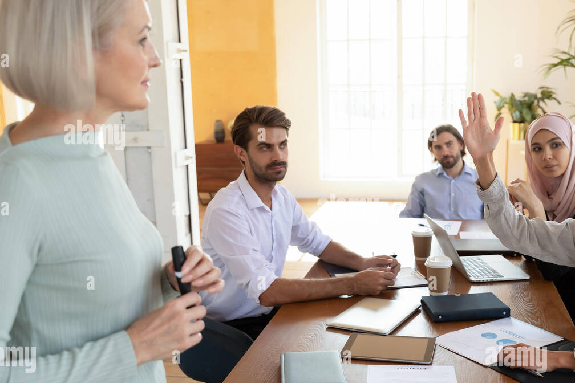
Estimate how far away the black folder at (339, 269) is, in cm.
243.2
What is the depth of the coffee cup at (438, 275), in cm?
199.4
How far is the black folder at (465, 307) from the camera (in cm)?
177.8
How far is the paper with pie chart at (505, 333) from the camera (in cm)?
162.8
